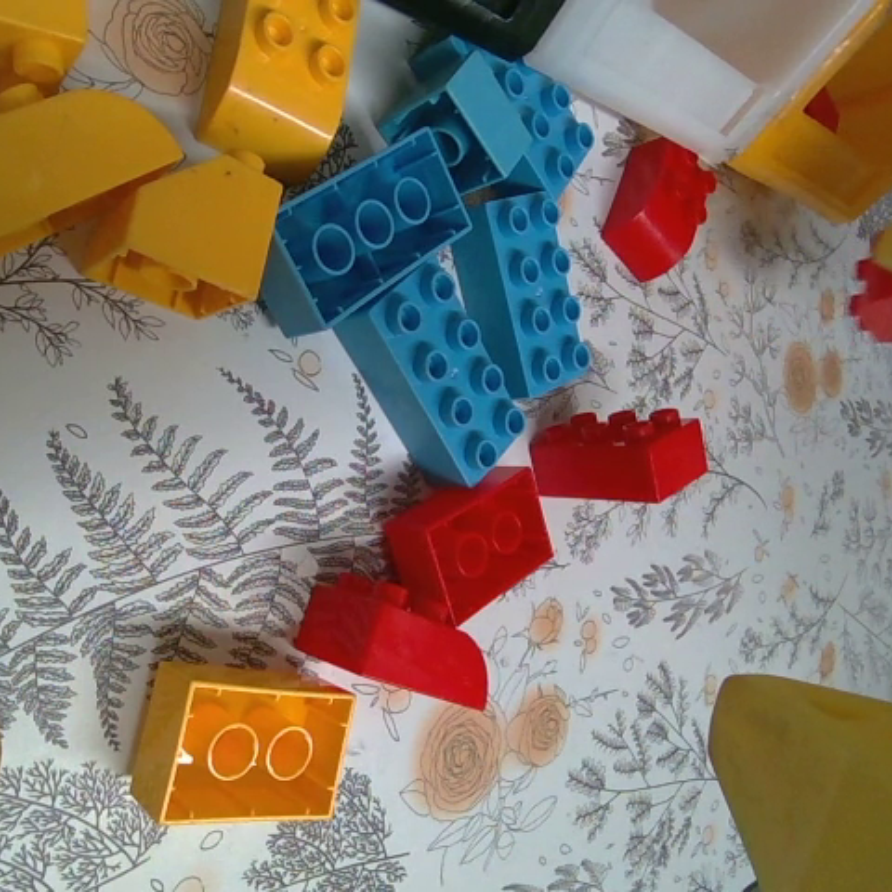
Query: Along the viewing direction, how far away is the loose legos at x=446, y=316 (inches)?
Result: 8.4 in
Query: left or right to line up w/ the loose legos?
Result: Right
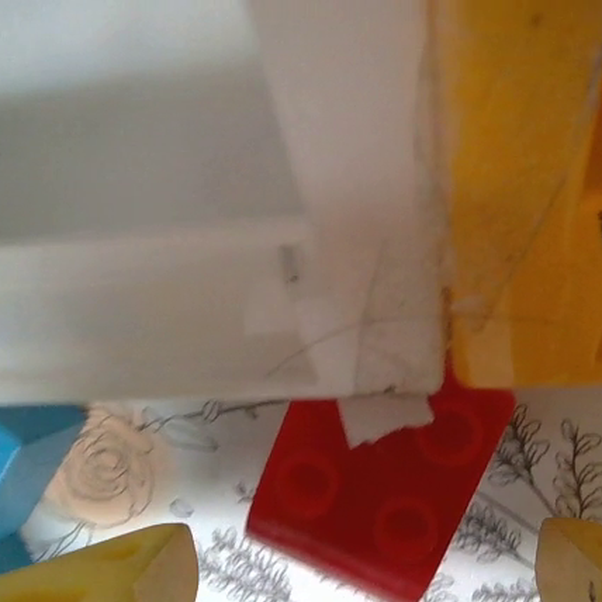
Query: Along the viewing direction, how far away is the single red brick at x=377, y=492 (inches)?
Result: 3.3 in
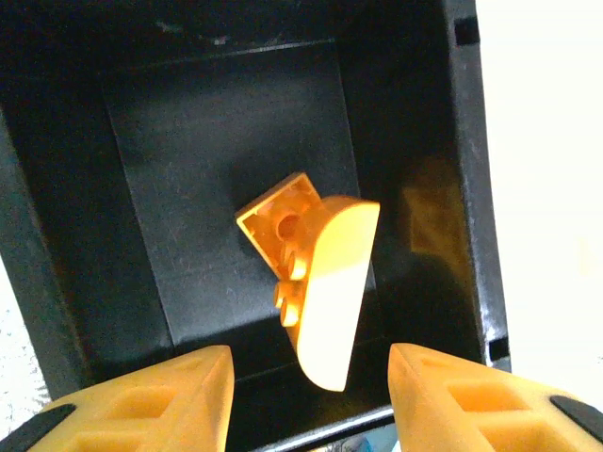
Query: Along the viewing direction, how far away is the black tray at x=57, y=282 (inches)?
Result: 3.2 in
